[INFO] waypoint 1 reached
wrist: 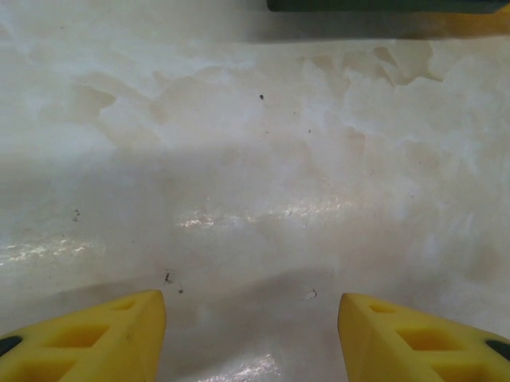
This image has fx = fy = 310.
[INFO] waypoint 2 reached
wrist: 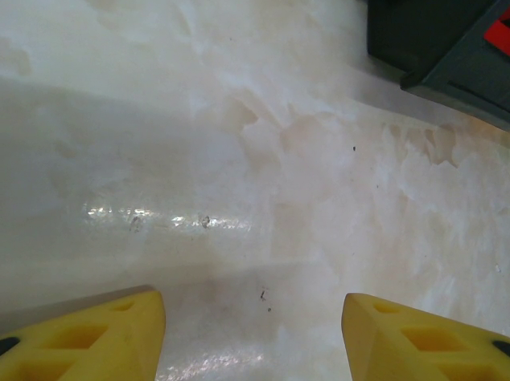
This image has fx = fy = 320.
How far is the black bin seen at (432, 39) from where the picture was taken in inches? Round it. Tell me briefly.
Looks like 5 in.
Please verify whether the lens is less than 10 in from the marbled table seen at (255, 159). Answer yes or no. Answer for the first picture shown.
yes
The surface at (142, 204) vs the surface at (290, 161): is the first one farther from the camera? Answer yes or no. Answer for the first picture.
no
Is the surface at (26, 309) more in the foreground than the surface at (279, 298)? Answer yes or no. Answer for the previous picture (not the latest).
yes
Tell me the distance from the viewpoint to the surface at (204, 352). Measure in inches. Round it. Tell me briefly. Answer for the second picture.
About 4 in.
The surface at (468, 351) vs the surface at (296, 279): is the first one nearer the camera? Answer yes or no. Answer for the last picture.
yes
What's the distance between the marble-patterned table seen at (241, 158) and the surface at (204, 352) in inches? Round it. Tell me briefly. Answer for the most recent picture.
Just about 3 in.
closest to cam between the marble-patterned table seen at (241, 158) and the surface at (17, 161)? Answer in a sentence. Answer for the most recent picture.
The surface at (17, 161) sits closer.
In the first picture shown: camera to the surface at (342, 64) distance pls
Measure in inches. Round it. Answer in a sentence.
The depth is 6 in.
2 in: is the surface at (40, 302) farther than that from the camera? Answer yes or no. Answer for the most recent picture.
yes
